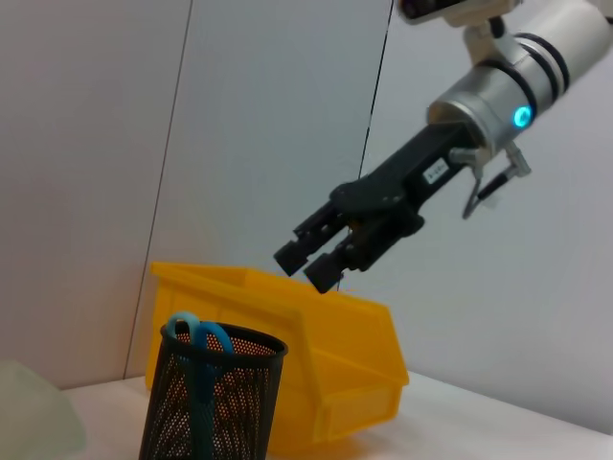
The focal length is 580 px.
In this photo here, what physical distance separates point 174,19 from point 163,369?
0.350 m

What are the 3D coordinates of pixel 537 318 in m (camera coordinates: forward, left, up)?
(0.786, -0.318, -0.115)

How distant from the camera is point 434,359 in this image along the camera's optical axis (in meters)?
0.849

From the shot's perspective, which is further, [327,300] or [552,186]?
[552,186]

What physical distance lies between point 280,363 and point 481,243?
540mm

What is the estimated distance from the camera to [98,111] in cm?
50.6

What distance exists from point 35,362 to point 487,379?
22.90 inches

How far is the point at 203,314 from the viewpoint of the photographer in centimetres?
51.4

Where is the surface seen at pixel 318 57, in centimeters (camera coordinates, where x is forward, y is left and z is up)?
(76.1, -2.4, 22.7)

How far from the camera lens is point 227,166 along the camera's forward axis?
0.656m

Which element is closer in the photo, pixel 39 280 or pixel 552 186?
pixel 39 280

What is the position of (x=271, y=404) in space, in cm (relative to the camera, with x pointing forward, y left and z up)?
(36.3, 1.8, -10.7)

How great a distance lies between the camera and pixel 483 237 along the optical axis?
0.824 metres

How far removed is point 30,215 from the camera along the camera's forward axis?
47.2cm

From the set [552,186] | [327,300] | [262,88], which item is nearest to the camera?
[327,300]

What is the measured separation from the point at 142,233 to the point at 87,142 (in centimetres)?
10.8

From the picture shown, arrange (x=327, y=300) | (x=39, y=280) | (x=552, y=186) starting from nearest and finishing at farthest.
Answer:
(x=39, y=280) → (x=327, y=300) → (x=552, y=186)

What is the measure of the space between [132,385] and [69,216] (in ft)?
0.589

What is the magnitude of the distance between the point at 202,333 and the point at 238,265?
353 mm

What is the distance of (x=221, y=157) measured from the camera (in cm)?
64.6

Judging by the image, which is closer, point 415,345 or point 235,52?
point 235,52

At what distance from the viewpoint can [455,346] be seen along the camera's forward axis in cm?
83.5

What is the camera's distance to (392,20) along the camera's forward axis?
0.896 meters
